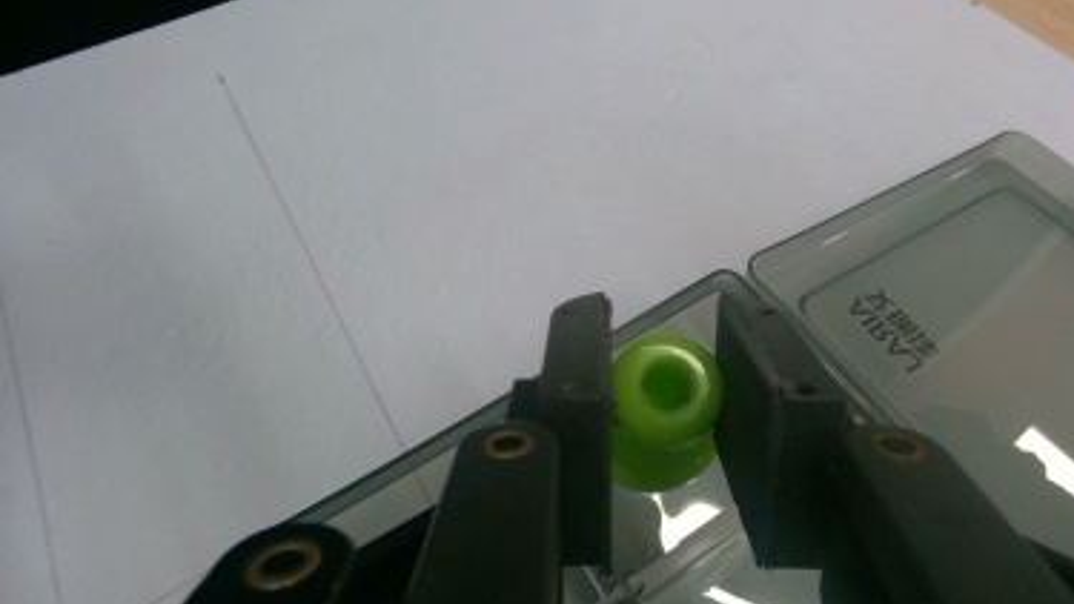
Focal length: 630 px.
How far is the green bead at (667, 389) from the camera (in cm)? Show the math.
Actual size ≈ 1.8 cm
Endpoints: (667, 336), (667, 445)
Size in the image = 445 - 336 = 109 px
Depth = focal length · actual size / size in the image = 630 · 1.8 / 109 = 10.4 cm
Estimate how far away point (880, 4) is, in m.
0.277
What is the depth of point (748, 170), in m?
0.230
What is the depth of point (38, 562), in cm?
16.6
